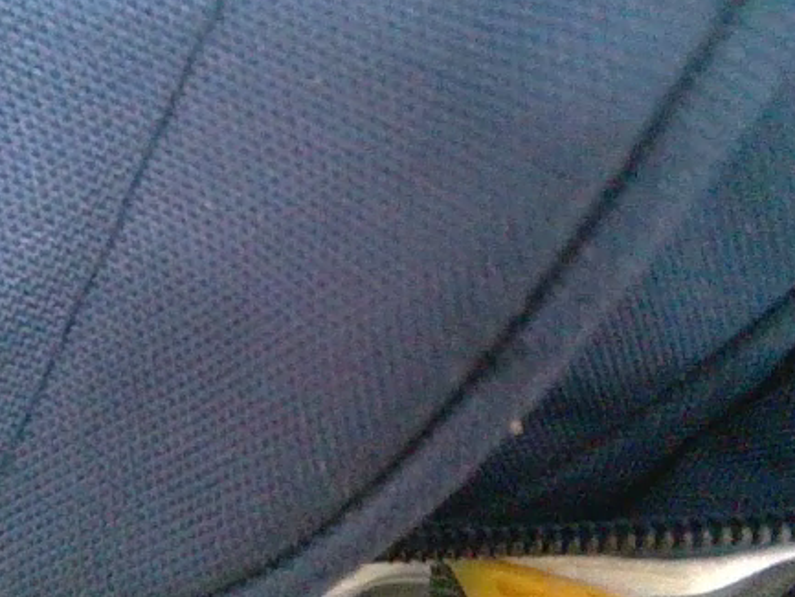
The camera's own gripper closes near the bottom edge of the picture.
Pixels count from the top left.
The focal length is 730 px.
**Find the offset of the bag at (276, 234) from the fingertip point, expressed in the gripper frame.
1) left 0.1 inches / down 2.1 inches / back 0.5 inches
2) left 0.1 inches / up 2.1 inches / back 0.5 inches**
2

